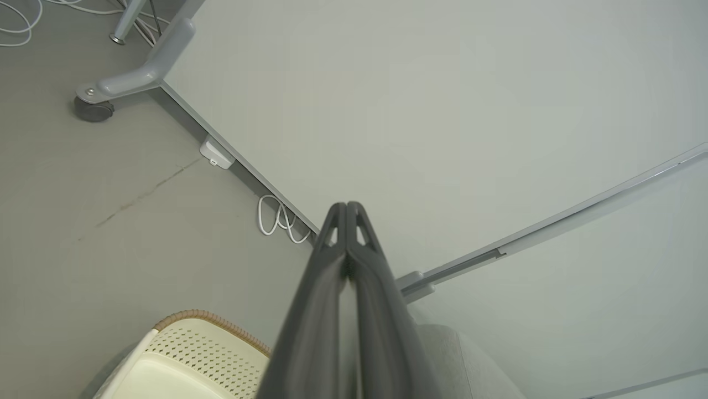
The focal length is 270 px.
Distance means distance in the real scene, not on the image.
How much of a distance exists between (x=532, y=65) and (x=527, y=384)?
56.51 inches

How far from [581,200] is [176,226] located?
1.03 metres

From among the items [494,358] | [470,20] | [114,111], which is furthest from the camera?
[494,358]

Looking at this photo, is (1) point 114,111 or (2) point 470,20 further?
(1) point 114,111

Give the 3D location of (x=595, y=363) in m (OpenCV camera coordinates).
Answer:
(1.043, 0.749, 1.105)

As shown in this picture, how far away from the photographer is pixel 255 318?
24.55 inches

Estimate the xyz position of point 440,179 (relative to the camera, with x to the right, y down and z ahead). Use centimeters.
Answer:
(23.6, -3.1, 74.0)

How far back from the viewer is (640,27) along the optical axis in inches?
20.19

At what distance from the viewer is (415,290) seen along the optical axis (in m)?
0.97

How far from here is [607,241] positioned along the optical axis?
78.3 centimetres

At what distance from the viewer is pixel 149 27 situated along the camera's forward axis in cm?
84.5

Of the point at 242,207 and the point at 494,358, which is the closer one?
the point at 242,207

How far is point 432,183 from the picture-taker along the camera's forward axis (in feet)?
2.45

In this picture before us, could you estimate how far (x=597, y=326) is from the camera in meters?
0.98

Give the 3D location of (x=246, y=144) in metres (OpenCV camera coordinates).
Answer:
(-0.295, -0.127, 0.741)

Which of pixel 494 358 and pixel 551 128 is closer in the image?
pixel 551 128

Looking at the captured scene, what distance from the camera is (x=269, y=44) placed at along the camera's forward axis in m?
0.61

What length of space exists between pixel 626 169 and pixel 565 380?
110.5cm

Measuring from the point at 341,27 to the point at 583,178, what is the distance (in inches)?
28.21

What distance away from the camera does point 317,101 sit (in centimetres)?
66.3

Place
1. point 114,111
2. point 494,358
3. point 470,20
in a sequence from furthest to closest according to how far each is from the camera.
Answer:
point 494,358, point 114,111, point 470,20

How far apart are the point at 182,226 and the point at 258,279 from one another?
220mm

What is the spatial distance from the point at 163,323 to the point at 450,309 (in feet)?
3.12
